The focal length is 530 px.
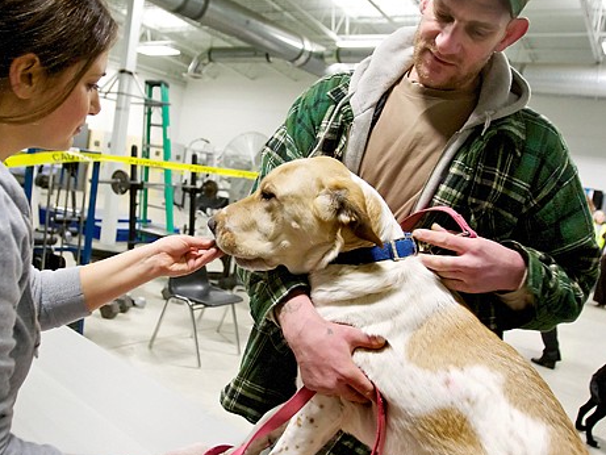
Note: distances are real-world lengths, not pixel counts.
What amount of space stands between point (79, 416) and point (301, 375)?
2.53ft

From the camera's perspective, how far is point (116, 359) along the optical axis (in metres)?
2.05

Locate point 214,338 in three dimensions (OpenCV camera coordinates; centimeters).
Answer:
(-86, 109, 513)

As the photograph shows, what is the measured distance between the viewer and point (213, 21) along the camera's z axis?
392 inches

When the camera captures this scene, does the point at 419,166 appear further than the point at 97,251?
No

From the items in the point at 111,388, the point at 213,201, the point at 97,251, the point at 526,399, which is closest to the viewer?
the point at 526,399

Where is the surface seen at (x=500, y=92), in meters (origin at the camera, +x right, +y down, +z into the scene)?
(0.50, -0.34, 1.40)

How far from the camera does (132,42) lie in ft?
22.6

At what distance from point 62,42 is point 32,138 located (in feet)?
0.69

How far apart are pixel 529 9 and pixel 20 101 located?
11.5 meters

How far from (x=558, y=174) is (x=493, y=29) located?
40 centimetres

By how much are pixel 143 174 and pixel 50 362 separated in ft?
16.5

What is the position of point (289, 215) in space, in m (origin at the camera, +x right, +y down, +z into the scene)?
(-0.04, -0.03, 1.38)

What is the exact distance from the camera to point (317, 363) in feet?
3.89

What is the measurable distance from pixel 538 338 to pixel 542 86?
6.29m

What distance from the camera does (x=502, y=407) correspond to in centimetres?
110

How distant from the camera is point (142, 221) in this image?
6939 mm

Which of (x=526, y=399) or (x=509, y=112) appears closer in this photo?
(x=526, y=399)

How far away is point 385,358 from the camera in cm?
121

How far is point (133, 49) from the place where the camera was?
22.5 ft

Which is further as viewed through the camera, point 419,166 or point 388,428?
point 419,166

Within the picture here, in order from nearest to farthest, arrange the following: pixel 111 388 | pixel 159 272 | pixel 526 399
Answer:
pixel 526 399 < pixel 159 272 < pixel 111 388

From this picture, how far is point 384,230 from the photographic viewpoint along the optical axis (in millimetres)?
1360
